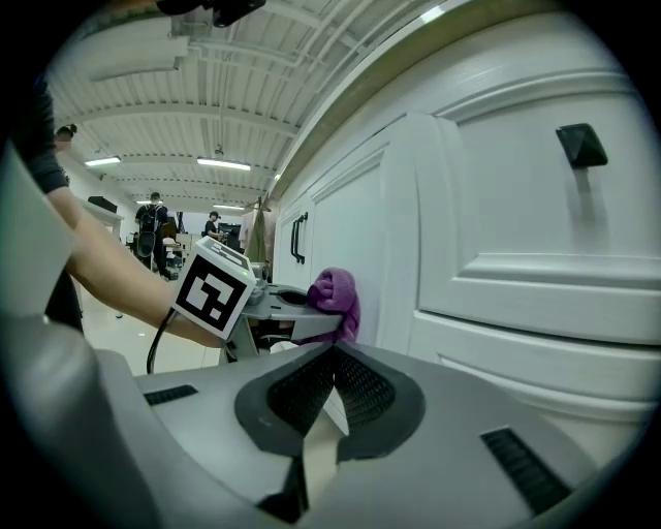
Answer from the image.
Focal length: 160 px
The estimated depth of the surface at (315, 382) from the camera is 0.079 metres.
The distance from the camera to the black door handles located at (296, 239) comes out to 0.385 metres.
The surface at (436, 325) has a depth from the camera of 0.112 metres.
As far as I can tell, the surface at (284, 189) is 0.555 metres from the camera.
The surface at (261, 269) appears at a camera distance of 0.184 metres.
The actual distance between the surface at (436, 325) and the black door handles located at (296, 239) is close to 0.347 metres.
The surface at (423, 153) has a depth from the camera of 0.121 metres.
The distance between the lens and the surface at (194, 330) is 0.134 metres.
